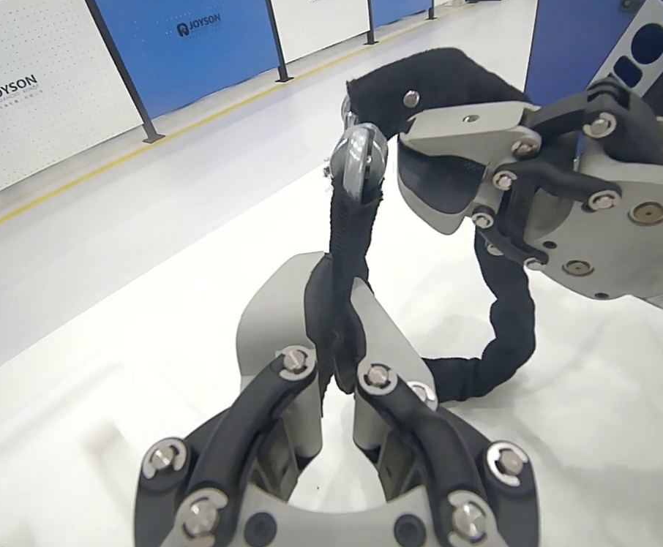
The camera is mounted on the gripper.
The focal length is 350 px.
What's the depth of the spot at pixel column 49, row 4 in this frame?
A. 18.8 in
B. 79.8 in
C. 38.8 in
B. 79.8 in
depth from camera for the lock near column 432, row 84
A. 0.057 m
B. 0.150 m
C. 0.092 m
B. 0.150 m
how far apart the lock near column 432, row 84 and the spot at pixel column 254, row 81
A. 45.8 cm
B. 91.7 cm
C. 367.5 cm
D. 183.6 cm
C. 367.5 cm
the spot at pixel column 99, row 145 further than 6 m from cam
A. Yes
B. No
B. No
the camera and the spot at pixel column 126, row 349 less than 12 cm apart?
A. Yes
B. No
B. No
